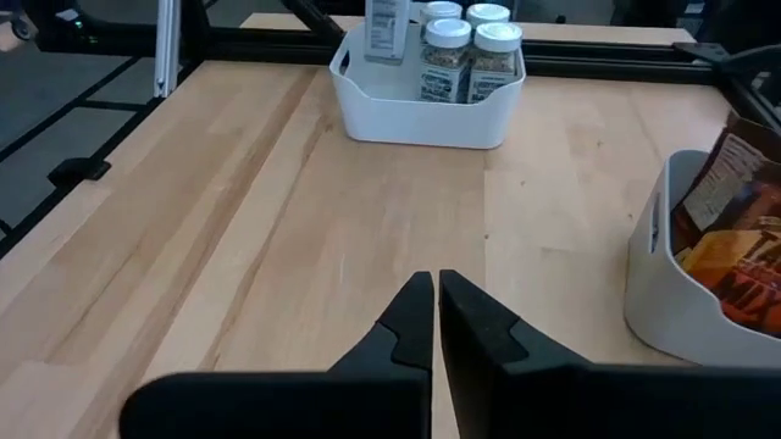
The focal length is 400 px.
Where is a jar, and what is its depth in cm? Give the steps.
Pixel: (497, 35)
Opposite edges: (472, 61), (515, 66)
Apparent size = sqrt((515 - 472)**2 + (66 - 61)**2) = 43 px
Real size ~ 4.2 cm
Distance from the camera = focal length * real size / apparent size = 400 * 4.2 / 43 = 39.1 cm
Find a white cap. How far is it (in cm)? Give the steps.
Pixel: (448, 31)
Opposite edges: (426, 33), (470, 33)
Apparent size = 470 - 426 = 44 px
Real size ~ 4.3 cm
Distance from the camera = focal length * real size / apparent size = 400 * 4.3 / 44 = 39.1 cm
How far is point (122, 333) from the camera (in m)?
0.291
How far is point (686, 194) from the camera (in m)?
0.307
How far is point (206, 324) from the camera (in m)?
0.295
